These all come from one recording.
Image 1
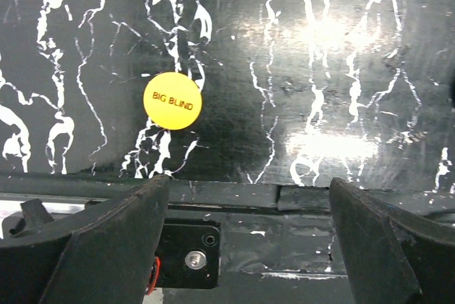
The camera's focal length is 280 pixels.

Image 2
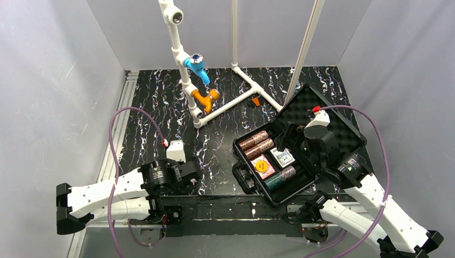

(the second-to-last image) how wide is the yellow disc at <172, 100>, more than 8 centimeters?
no

